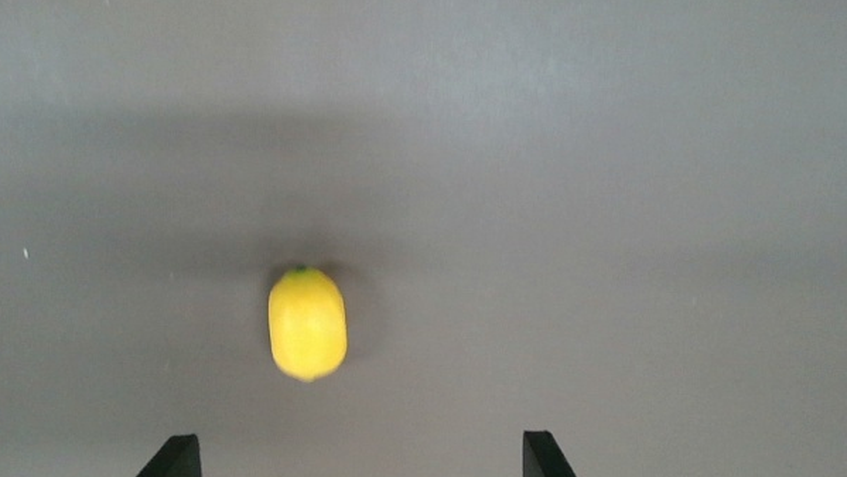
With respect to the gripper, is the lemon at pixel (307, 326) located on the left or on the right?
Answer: left
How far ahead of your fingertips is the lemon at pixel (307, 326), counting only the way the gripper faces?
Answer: about 10in
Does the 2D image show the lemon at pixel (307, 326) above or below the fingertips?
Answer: above
